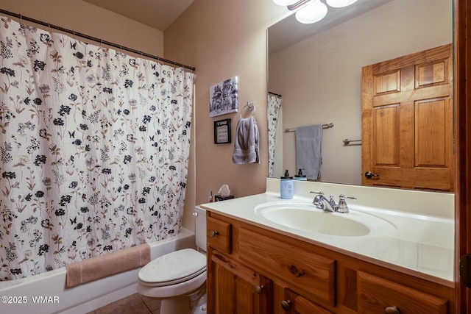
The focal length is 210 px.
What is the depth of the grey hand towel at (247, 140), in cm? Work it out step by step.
Edge pixels: (246, 117), (246, 164)
True size ≈ 31.6 cm
Size in pixels = 164 − 117 = 47 px
Distance = focal length × true size ÷ size in pixels = 210 × 31.6 ÷ 47 = 141.2 cm
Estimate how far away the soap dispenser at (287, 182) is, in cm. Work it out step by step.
Edge pixels: (287, 169), (286, 199)
True size ≈ 16.8 cm
Size in pixels = √((287 − 286)² + (199 − 169)²) = 30 px
Distance = focal length × true size ÷ size in pixels = 210 × 16.8 ÷ 30 = 117.6 cm
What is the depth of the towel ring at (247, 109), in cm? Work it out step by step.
Edge pixels: (247, 101), (247, 117)
True size ≈ 11.3 cm
Size in pixels = 117 − 101 = 16 px
Distance = focal length × true size ÷ size in pixels = 210 × 11.3 ÷ 16 = 148.3 cm
